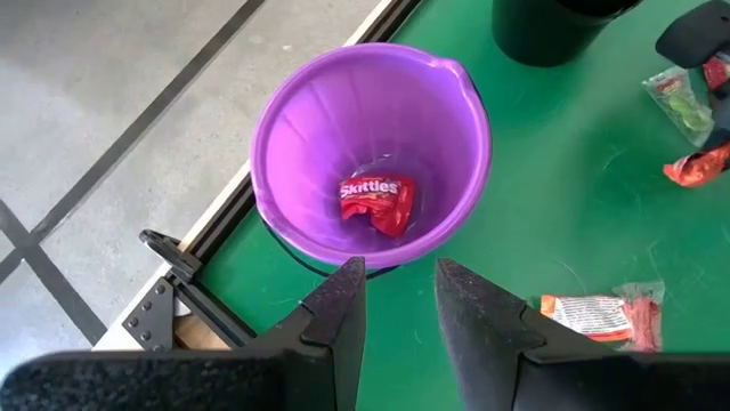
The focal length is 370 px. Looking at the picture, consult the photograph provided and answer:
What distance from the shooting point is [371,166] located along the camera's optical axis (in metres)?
0.384

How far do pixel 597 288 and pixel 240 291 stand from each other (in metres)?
0.343

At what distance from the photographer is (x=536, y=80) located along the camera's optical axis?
15.61 inches

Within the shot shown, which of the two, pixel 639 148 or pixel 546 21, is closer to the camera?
pixel 546 21

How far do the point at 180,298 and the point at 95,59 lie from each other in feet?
5.911

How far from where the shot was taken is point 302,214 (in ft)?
0.975

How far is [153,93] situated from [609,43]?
1.653 meters

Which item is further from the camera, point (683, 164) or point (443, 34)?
point (443, 34)

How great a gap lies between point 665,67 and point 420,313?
1.171ft

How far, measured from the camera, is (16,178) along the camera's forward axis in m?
1.514

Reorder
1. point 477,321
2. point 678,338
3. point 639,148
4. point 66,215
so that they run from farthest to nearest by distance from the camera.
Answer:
1. point 66,215
2. point 639,148
3. point 678,338
4. point 477,321

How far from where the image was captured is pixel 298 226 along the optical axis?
0.858ft

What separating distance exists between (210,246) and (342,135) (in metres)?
0.181

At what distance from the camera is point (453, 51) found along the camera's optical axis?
0.422 metres

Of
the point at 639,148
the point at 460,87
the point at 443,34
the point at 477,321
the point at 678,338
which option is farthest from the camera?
the point at 443,34

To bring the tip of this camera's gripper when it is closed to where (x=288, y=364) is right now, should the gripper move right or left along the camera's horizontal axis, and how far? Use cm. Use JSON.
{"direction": "left", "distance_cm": 1.8}

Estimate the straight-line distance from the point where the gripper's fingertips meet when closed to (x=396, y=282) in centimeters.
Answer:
25.7

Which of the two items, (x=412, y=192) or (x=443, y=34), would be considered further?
(x=443, y=34)

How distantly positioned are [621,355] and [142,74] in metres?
1.922

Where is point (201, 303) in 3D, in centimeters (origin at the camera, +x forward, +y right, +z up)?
(36.8, -16.7, -9.4)

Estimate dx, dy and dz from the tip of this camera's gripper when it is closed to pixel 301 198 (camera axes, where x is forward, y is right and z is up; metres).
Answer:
(0.207, -0.067, 0.029)

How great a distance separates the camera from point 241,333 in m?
0.351

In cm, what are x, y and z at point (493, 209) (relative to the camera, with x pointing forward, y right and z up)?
(36.6, 12.4, 0.0)

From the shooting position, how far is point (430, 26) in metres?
0.435

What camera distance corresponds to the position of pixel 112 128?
1.513m

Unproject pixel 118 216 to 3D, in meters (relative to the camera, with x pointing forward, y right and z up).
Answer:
(1.388, -0.948, -0.026)

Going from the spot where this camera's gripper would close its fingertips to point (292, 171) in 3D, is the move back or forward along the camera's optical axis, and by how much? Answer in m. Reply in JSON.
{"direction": "forward", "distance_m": 0.199}
